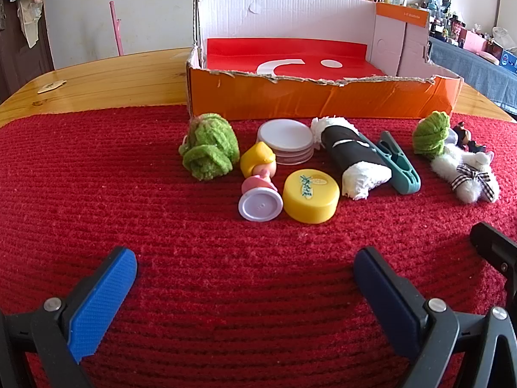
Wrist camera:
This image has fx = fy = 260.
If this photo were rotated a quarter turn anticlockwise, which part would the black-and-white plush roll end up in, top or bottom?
top
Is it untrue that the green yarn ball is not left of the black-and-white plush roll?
yes
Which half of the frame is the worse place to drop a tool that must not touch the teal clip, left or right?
right
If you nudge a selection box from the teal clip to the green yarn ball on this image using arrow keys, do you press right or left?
left
